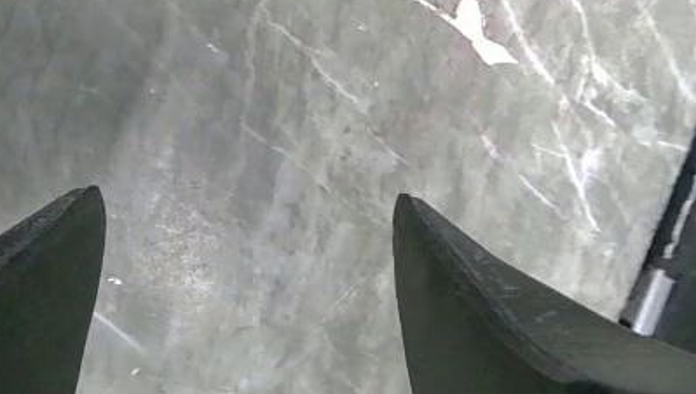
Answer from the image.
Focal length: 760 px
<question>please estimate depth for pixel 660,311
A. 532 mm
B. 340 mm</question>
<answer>B.</answer>
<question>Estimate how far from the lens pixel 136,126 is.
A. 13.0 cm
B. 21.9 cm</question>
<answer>B.</answer>
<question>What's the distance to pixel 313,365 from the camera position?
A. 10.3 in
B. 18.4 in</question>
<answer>A.</answer>
